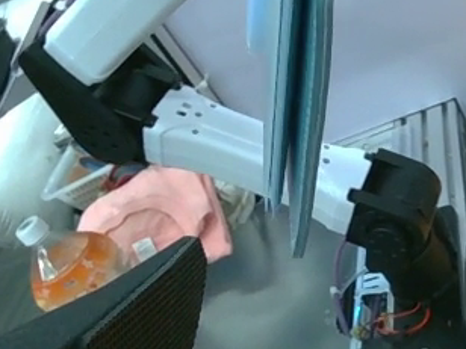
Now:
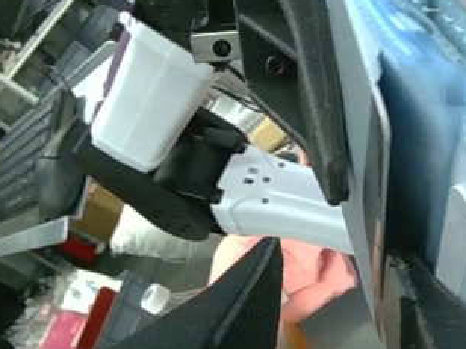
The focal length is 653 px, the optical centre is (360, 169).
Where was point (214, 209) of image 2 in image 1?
[145, 132]
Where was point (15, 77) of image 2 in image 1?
out of view
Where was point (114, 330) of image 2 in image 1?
out of view
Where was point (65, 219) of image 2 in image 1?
out of view
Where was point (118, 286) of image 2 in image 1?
out of view
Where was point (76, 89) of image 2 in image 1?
out of view
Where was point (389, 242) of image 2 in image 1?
moved
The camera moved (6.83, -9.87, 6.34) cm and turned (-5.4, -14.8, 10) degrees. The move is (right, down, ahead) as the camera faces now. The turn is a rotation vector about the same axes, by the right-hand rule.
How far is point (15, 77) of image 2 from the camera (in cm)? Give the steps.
In image 1: out of view, so can't triangulate
Estimated depth ≈ 401.9 cm
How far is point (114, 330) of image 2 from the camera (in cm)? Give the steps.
In image 1: out of view, so can't triangulate
Estimated depth ≈ 341.8 cm
